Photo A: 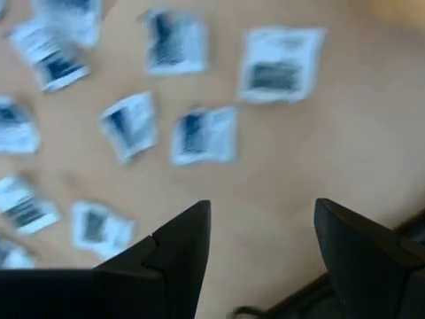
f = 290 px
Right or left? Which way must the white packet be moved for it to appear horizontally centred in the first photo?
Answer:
Left
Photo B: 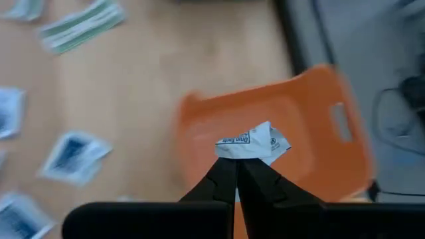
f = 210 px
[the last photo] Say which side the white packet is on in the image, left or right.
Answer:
Left
